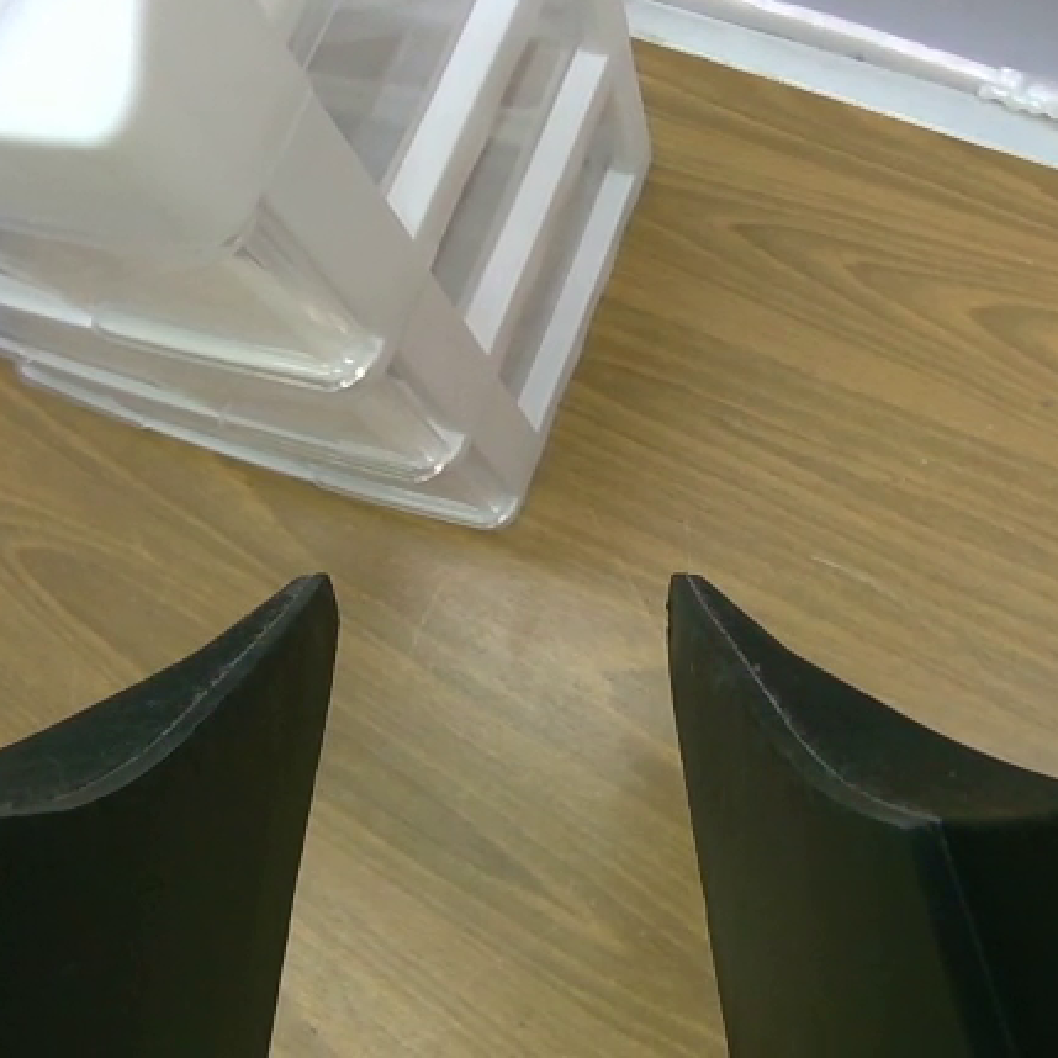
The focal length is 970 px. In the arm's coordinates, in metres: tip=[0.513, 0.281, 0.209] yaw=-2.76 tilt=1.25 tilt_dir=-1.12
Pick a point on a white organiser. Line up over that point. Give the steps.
White organiser: at (413, 119)
Spot straight below the gripper: (643, 728)
Error right in the picture ≈ -0.030 m
Error up in the picture ≈ 0.126 m
Picture right, in the arm's axes = (cos(yaw), sin(yaw)) = (cos(-2.76), sin(-2.76)) = (-0.928, -0.372)
Picture up, in the arm's axes = (-sin(yaw), cos(yaw)) = (0.372, -0.928)
Move = error right * picture right + error up * picture up = -0.030 * (-0.928, -0.372) + 0.126 * (0.372, -0.928) = (0.075, -0.106) m
New position = tip + move = (0.513, 0.281) + (0.075, -0.106) = (0.588, 0.175) m
Distance to move = sqrt(0.075^2 + (-0.106)^2) = 0.130 m
Lined up before moving (within 0.02 m)? 0.130 >= 0.02, so no
